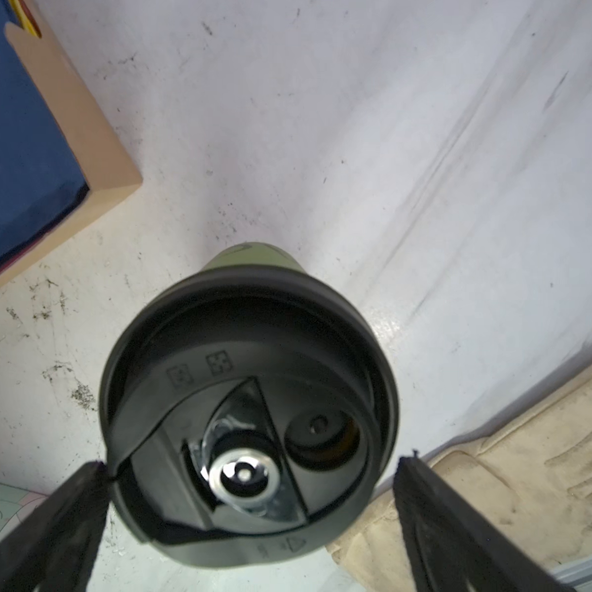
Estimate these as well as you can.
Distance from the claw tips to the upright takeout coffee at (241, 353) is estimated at 40 mm.
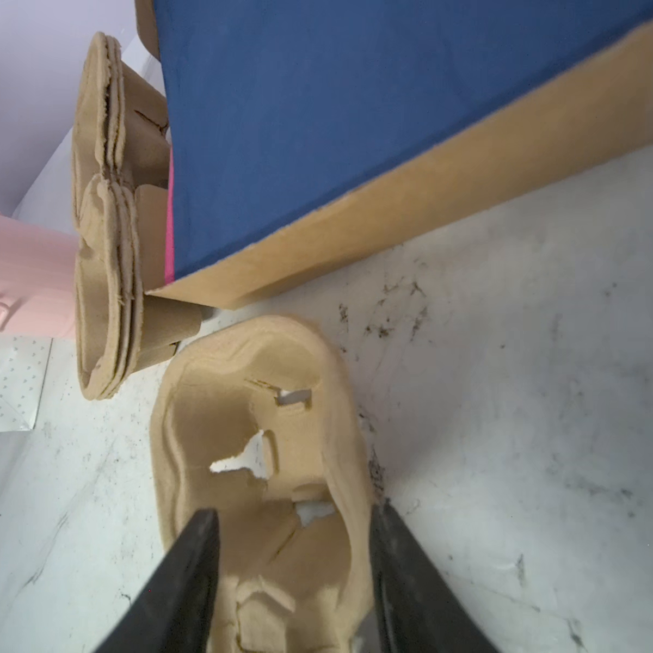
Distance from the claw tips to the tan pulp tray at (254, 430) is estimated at 90 mm.
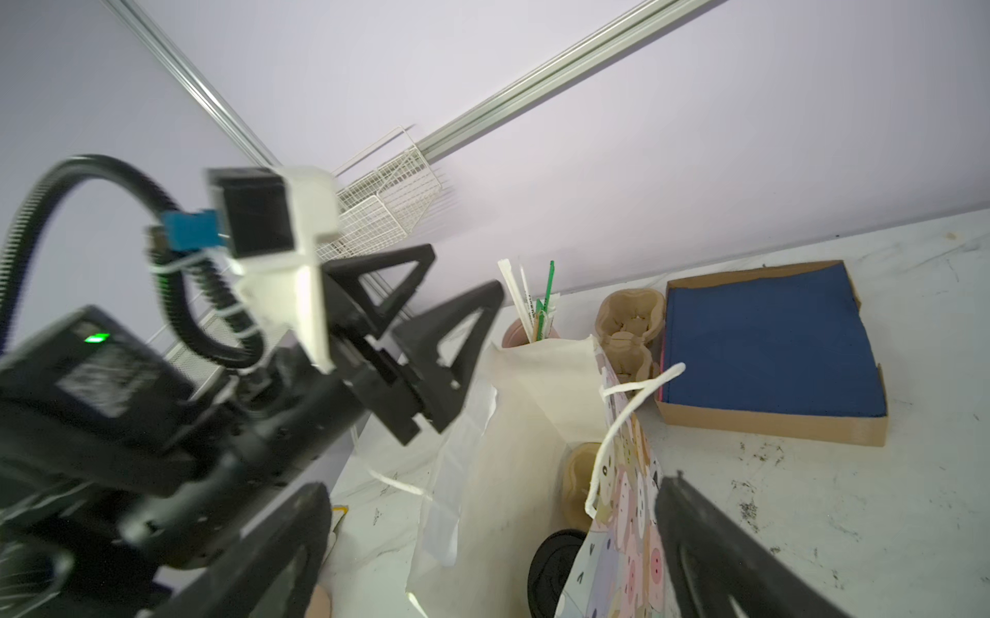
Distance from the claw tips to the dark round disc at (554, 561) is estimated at 304 mm.
